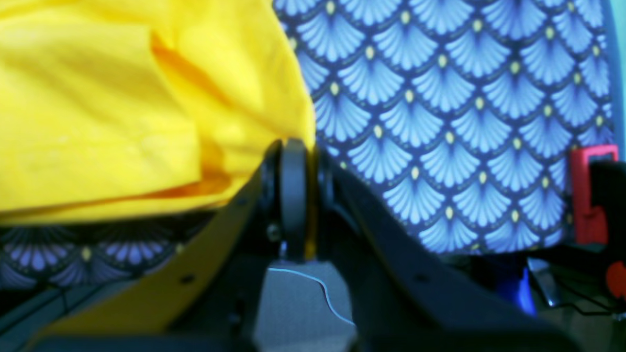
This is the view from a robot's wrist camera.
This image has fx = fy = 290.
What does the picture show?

A dark gripper is at a piece of yellow fabric lying over a blue cloth with a fan-shaped pattern, with a red object at the right edge.

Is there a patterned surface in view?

Yes, there is.

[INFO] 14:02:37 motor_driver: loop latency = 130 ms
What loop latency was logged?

130 ms

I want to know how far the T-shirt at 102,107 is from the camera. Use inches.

4.4 inches

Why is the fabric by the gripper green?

It isn't green; the fabric by the gripper is yellow.

